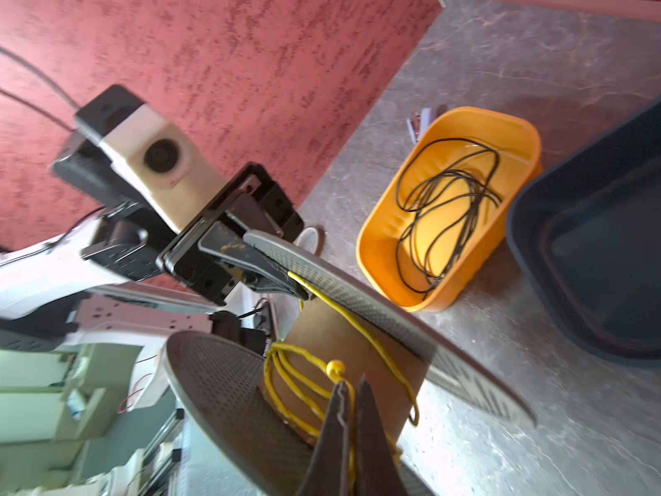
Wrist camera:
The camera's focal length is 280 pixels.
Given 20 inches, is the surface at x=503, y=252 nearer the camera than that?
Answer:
Yes
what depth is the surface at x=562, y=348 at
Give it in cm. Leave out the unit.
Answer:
25.7
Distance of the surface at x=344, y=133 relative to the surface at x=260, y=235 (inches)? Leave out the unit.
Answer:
24.8
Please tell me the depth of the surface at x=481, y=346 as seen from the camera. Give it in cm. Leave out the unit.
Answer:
31.2
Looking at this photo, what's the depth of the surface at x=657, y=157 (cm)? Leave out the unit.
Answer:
23.4
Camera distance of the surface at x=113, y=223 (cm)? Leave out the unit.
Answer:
29.2
